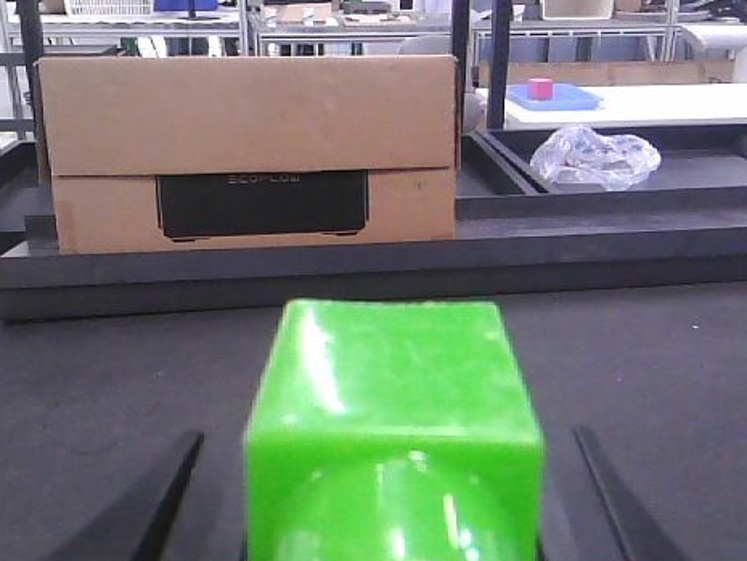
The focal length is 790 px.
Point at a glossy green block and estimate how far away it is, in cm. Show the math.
Location: (392, 388)
Endpoints: (246, 487), (540, 487)
Span in the image = 540 - 246 = 294 px
Actual span: about 3.3 cm
Depth = focal length * actual span / span in the image = 790 * 3.3 / 294 = 8.9 cm
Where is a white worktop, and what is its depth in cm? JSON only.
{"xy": [714, 100], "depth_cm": 221.7}
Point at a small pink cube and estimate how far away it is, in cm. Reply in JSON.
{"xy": [540, 94], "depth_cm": 219.0}
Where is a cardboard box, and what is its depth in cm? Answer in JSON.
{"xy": [246, 145], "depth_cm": 86.6}
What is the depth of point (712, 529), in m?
0.577
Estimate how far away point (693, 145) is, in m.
1.867
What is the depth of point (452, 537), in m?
0.082
